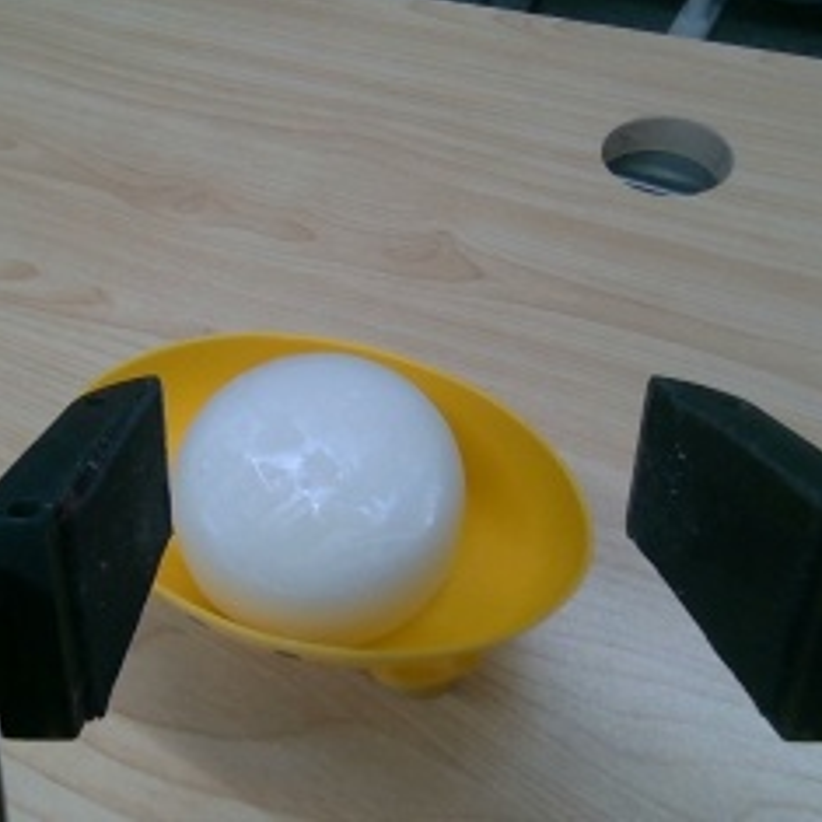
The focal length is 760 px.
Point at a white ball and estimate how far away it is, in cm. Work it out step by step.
Position in the image: (316, 487)
Endpoints: (282, 635), (352, 356)
Apparent span = sqrt((352 - 282)^2 + (635 - 356)^2) = 288 px
Physical span ≈ 6.5 cm
Depth = focal length * physical span / apparent span = 760 * 6.5 / 288 = 17.2 cm
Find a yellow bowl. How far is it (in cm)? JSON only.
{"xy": [522, 561], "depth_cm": 17.3}
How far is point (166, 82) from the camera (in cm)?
37.4
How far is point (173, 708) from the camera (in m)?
0.20
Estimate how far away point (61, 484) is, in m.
0.07
